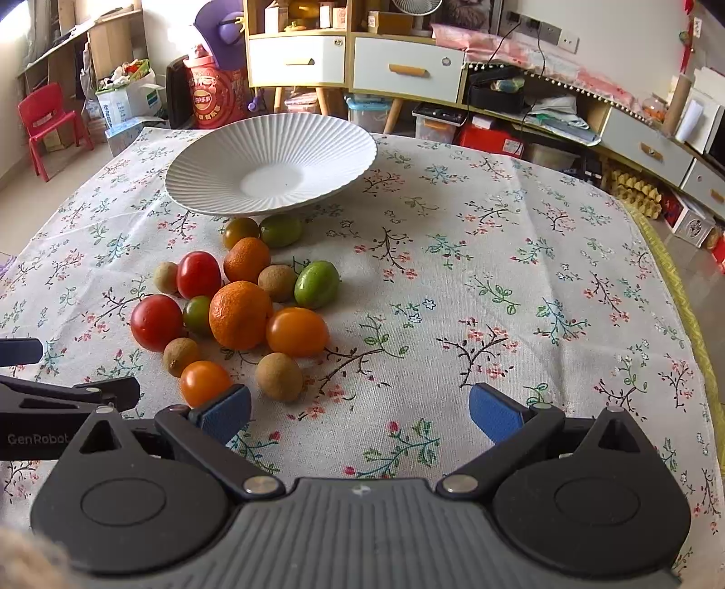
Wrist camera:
### is the orange-yellow tomato seen at (x=298, y=332) farther from the camera than the white ribbed plate seen at (x=273, y=162) or closer? one word please
closer

### Based on the image, is the orange-yellow tomato seen at (x=298, y=332) less than 0.02 metres across? (Y/N)
N

### Looking at the picture, is the white ribbed plate seen at (x=273, y=162) down or up from the orange-yellow tomato seen at (x=298, y=332)? Just say which.
up

### the move from the white ribbed plate seen at (x=273, y=162) to the green fruit seen at (x=316, y=287) in camera left/right, up/down, forward/back? Report lengths in m. Use signs: + is left and down and forward.
-0.068, +0.148, -0.123

